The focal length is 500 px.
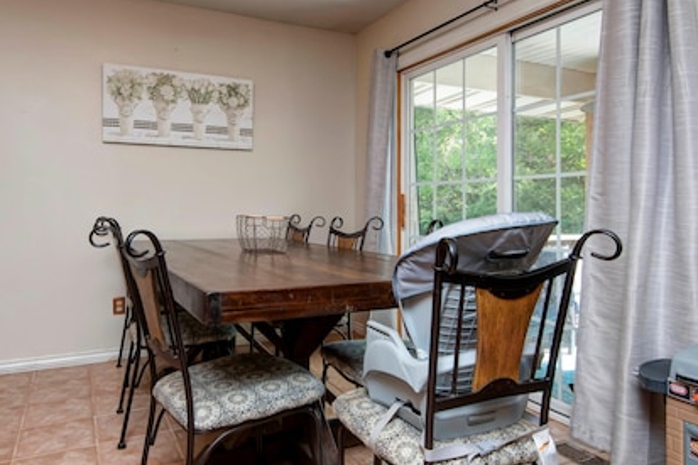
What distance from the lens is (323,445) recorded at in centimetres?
160

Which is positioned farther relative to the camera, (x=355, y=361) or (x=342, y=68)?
(x=342, y=68)

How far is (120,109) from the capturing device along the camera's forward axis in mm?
3177

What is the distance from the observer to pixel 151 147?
10.8 ft

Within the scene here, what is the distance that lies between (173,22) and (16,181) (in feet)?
4.86

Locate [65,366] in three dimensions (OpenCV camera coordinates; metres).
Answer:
(-1.80, 0.84, 3.06)

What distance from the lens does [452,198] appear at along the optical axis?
3135 mm

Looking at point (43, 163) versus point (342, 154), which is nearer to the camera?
point (43, 163)

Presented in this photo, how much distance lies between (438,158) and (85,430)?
2.48 m

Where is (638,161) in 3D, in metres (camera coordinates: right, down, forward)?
(1.03, -0.26, 1.88)

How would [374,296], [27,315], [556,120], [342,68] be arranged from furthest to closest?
[342,68] > [27,315] > [556,120] > [374,296]

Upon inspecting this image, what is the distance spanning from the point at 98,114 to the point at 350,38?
207cm

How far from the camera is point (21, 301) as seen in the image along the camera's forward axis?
9.68 ft

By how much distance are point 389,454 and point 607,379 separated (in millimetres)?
1176

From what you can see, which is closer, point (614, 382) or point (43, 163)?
point (614, 382)

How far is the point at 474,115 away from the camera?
2964 millimetres

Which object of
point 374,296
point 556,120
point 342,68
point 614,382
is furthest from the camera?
point 342,68

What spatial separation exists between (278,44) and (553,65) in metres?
2.07

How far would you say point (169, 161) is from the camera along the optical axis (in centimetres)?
336

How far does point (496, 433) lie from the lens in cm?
130

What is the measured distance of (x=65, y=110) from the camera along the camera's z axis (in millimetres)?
3032

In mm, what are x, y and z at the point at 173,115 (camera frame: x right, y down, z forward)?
(-1224, -811, 3346)

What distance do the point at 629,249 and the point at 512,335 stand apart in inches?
37.5
